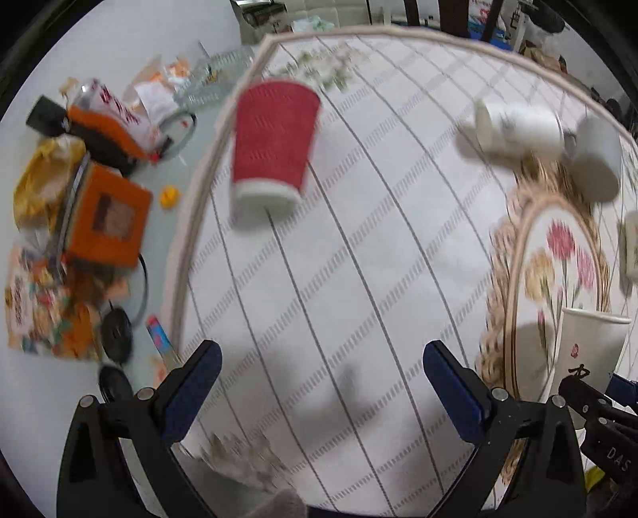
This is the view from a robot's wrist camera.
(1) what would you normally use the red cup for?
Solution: holding drinks
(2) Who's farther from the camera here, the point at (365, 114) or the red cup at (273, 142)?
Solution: That's the point at (365, 114).
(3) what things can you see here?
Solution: there are some cups, an orange box, crinkly wrappers, a floral picture and a pale patterned cloth.
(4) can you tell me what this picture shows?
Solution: a robot's black gripper is over a table with a quilted-looking cloth, a few cups and a pile of colorful clutter on the left.
